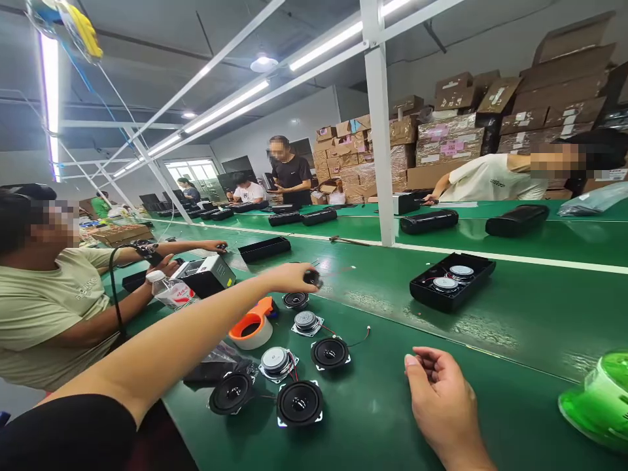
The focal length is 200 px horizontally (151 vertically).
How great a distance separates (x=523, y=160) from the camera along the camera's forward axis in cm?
109.0

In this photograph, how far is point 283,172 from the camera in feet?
6.49

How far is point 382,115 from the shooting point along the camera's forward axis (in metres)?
0.57

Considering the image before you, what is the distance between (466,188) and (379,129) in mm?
1058

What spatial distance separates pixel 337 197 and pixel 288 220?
324.0 centimetres

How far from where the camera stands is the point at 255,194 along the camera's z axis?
116.01 inches

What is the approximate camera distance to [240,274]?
786 mm

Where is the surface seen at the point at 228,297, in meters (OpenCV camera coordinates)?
(-0.139, 0.133, 0.326)

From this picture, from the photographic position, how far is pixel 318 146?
13.790 ft

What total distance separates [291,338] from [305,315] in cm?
7.5

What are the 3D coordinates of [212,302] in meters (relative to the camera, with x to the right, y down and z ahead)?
(-0.157, 0.137, 0.310)

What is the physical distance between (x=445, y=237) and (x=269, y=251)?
846 mm

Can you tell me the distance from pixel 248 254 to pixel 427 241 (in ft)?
2.77

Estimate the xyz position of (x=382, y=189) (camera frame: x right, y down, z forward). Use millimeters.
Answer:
(233, -207, 699)

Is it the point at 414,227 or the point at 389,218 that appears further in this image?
the point at 414,227

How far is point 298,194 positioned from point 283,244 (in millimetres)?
1217

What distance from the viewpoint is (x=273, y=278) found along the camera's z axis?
1.256 ft

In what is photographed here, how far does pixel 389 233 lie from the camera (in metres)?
0.79

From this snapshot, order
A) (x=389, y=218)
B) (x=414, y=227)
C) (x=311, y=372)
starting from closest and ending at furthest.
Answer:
1. (x=311, y=372)
2. (x=389, y=218)
3. (x=414, y=227)

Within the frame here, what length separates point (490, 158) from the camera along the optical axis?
3.664ft

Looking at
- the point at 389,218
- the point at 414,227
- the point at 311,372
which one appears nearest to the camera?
the point at 311,372

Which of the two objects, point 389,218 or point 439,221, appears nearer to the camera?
point 389,218
